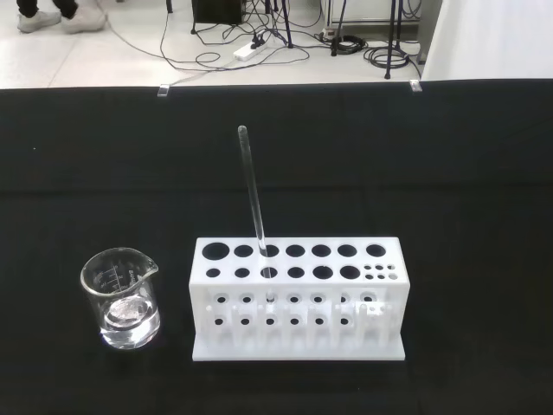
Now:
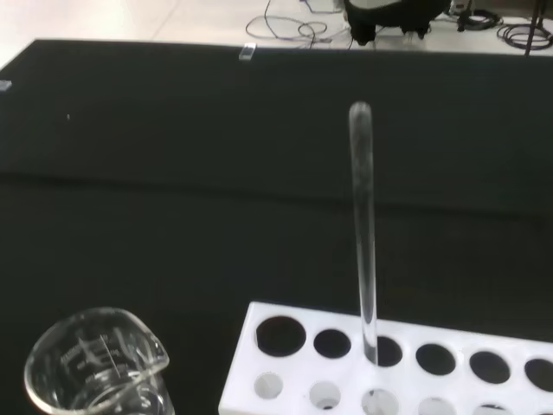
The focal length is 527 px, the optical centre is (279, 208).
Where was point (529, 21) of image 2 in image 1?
[387, 44]
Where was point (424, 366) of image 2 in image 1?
[289, 254]
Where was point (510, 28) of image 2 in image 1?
[373, 50]
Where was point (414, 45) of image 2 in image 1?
[294, 69]
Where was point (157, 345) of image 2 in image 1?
[150, 262]
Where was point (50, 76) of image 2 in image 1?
[10, 119]
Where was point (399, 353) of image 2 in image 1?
[277, 250]
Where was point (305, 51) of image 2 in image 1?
[207, 89]
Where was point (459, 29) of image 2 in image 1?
[332, 54]
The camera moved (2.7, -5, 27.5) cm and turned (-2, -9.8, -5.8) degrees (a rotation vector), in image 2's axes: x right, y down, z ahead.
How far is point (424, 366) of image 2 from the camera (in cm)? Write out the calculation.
In image 1: (289, 254)
Lens distortion: small
Without the rotation = (289, 254) rotated by (2, 9.8, 5.8) degrees = (376, 242)
Shift in y = 242 - 366 = -124 px
Pixels from centre = 242 - 208 = 34 px
Depth = (focal length * move down - pixels from centre * move ahead) / shift = (527 * (-5) - 34 * 27.5) / (-124) = (-2635 - 935) / (-124) = -3570 / (-124) = 28.8 cm
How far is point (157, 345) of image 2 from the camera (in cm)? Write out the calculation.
In image 1: (150, 262)
Lens distortion: small
Without the rotation = (150, 262) rotated by (2, 9.8, 5.8) degrees = (239, 234)
Shift in y = 234 - 345 = -111 px
Pixels from centre = 234 - 208 = 26 px
Depth = (focal length * move down - pixels from centre * move ahead) / shift = (527 * (-5) - 26 * 27.5) / (-111) = (-2635 - 715) / (-111) = -3350 / (-111) = 30.2 cm
